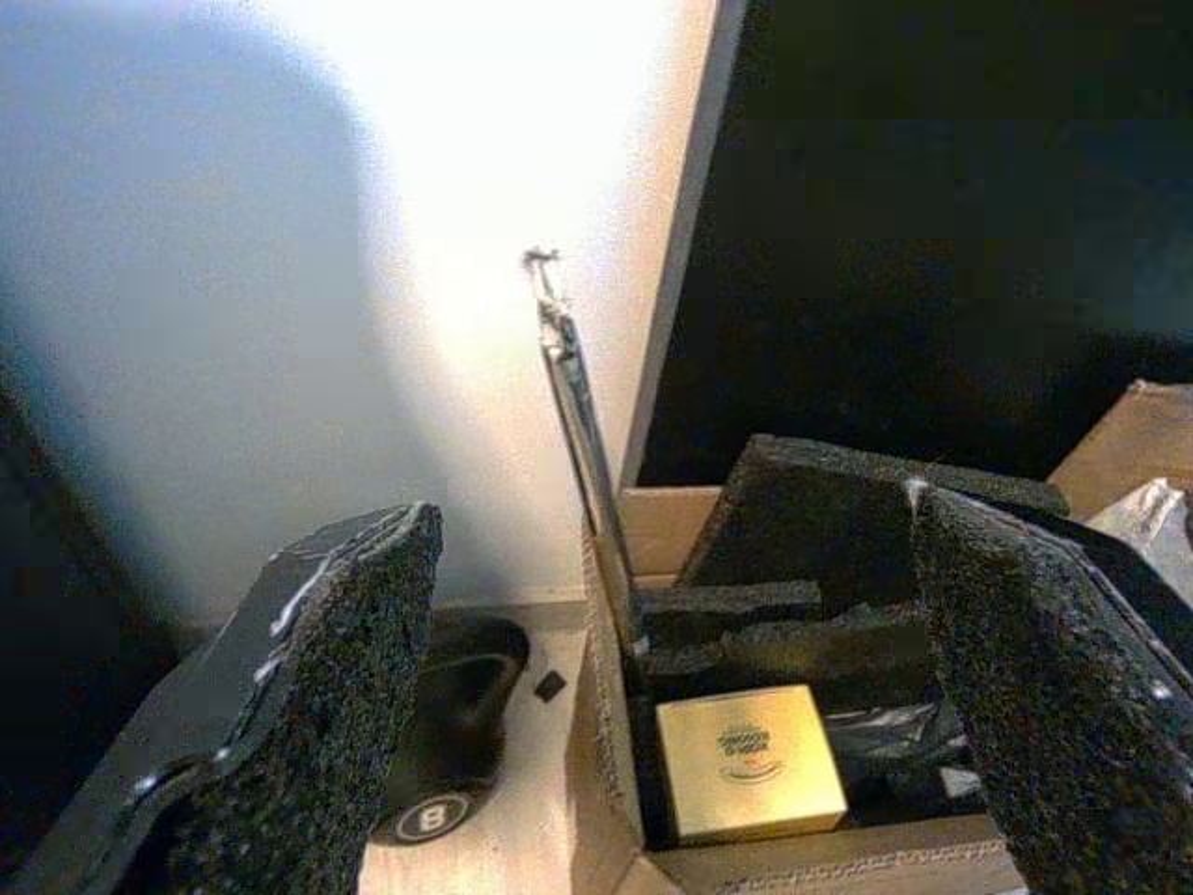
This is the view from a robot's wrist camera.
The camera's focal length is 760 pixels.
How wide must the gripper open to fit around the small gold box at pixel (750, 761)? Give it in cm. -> 10 centimeters
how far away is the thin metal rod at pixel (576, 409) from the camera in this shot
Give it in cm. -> 38 centimeters
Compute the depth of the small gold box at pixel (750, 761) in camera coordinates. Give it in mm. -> 422 millimeters
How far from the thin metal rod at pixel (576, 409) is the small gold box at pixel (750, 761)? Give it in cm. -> 22 centimeters
